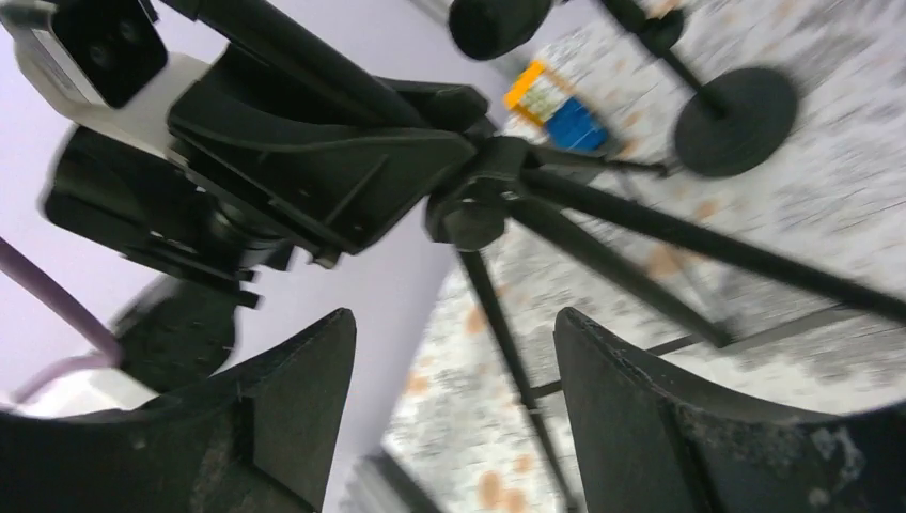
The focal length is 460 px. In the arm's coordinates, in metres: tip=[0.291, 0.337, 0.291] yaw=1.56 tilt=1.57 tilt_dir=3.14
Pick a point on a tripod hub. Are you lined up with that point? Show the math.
Tripod hub: pixel (470, 214)
Spot straight below the gripper: (828, 468)
Error right in the picture ≈ -0.002 m
Error up in the picture ≈ 0.055 m
Picture right, in the arm's axes = (cos(yaw), sin(yaw)) = (cos(1.56), sin(1.56)) = (0.011, 1.000)
Picture up, in the arm's axes = (-sin(yaw), cos(yaw)) = (-1.000, 0.011)
Move = error right * picture right + error up * picture up = -0.002 * (0.011, 1.000) + 0.055 * (-1.000, 0.011) = (-0.055, -0.001) m
Goal = tip + move = (0.291, 0.337) + (-0.055, -0.001) = (0.236, 0.336) m
Length of the move = sqrt((-0.055)^2 + (-0.001)^2) = 0.055 m
Lined up (within 0.02 m)? 0.055 >= 0.02, so no
